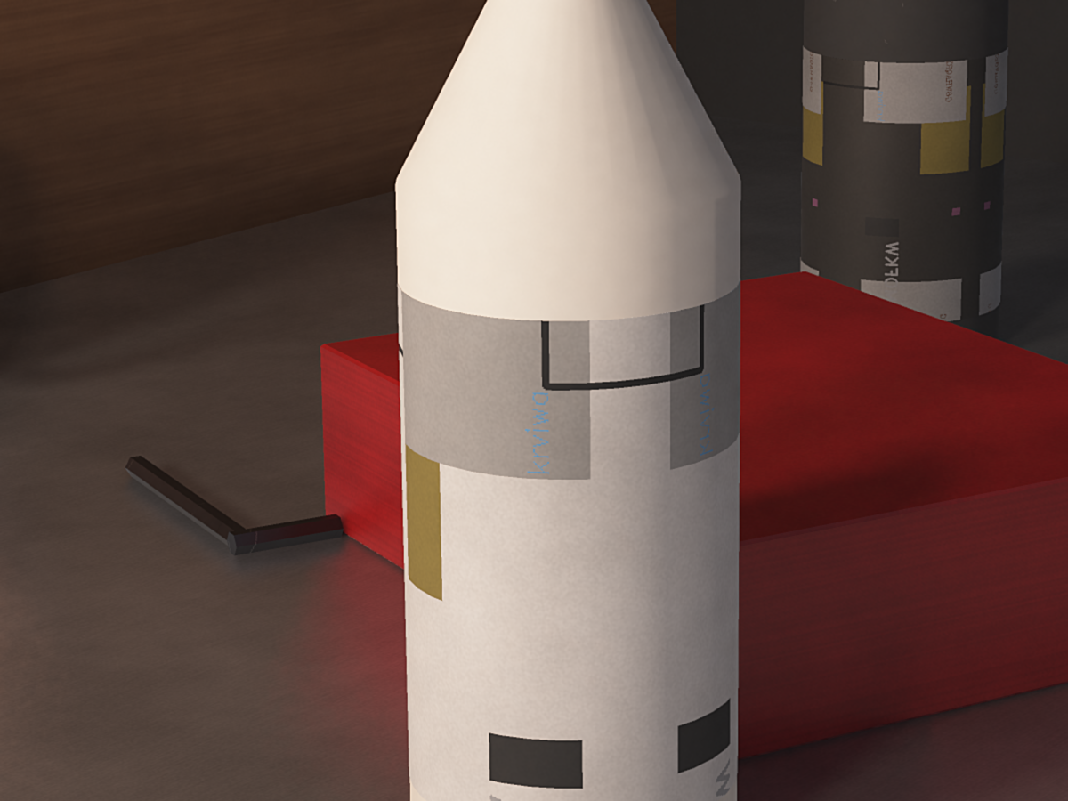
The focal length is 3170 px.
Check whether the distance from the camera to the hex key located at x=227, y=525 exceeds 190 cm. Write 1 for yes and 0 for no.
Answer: 0
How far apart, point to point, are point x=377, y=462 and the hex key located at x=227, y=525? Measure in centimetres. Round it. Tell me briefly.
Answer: They're about 5 cm apart.
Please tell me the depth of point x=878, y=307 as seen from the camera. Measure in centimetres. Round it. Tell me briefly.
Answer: Somewhere near 88 cm.
